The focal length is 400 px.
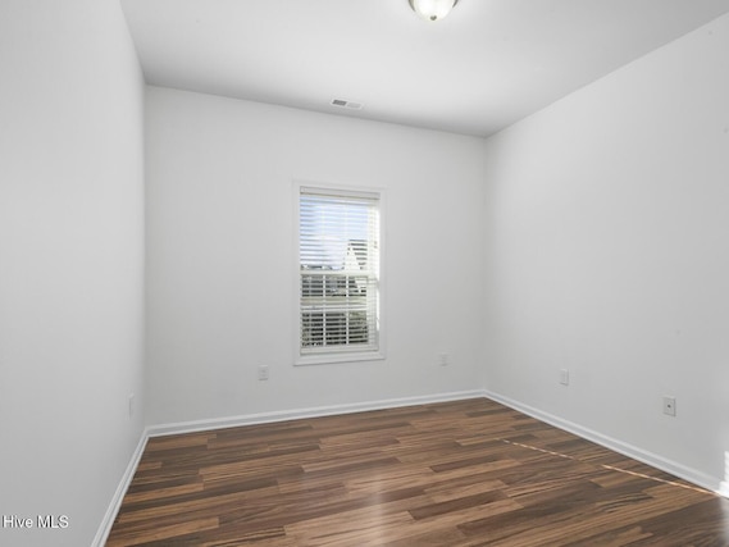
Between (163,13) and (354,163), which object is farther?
(354,163)

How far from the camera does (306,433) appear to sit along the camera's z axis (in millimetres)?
3219

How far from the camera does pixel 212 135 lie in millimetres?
3349

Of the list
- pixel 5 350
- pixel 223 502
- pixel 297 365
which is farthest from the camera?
pixel 297 365

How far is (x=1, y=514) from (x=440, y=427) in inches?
115

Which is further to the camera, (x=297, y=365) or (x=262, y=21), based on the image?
(x=297, y=365)

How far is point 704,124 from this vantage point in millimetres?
2432

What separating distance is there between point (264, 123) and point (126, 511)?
2948 millimetres

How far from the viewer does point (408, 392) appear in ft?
13.2

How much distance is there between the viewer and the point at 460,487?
2.36 m

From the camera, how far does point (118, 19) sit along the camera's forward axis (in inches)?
87.0

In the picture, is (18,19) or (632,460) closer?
(18,19)

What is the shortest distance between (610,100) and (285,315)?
3071mm

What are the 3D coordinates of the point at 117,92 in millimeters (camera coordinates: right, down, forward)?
(-1332, -973, 2157)

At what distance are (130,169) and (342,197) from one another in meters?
1.84

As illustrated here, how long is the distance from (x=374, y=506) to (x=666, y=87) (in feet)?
10.3

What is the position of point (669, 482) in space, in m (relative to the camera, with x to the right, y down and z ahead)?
(1.84, 1.26, 2.46)

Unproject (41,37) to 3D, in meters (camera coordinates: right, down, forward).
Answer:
(-0.98, -0.72, 1.22)

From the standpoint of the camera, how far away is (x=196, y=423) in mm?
3269

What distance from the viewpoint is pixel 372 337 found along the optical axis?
3974mm

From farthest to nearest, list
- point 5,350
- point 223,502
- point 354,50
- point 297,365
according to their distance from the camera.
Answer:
point 297,365 > point 354,50 > point 223,502 > point 5,350

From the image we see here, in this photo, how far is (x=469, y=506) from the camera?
2153mm

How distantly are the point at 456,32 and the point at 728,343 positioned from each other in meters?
2.43
